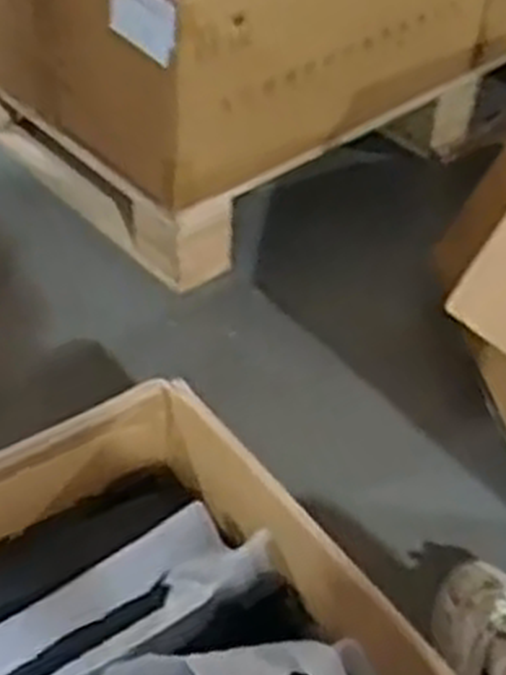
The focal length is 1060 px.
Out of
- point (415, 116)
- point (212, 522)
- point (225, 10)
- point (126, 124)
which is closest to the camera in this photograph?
point (212, 522)

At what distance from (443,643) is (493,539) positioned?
0.758 ft

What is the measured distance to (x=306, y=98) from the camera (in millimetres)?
1349

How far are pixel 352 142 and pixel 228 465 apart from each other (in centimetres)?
84.7

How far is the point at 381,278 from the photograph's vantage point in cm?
162.9

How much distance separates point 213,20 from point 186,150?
0.16 metres

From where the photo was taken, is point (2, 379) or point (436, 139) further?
point (436, 139)

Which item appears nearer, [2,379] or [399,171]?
[2,379]

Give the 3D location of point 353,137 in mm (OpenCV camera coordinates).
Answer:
(149, -297, 1592)

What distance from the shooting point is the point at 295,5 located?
122.3cm

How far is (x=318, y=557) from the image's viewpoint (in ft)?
2.56

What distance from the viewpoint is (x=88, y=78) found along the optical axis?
1311 mm

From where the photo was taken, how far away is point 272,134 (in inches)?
52.57

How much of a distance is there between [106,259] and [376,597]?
94.1 cm

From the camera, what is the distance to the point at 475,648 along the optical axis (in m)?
0.95

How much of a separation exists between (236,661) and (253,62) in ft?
2.33

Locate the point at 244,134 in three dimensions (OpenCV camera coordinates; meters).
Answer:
(-0.011, -0.246, 1.287)

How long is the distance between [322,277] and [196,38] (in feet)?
1.83

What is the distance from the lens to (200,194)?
4.269 ft

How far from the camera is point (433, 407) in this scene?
160.5 centimetres

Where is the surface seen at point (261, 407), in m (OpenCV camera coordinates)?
(0.010, 0.092, 1.384)

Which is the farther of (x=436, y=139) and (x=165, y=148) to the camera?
(x=436, y=139)

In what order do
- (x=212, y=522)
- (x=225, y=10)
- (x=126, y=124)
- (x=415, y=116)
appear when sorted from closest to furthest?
(x=212, y=522)
(x=225, y=10)
(x=126, y=124)
(x=415, y=116)
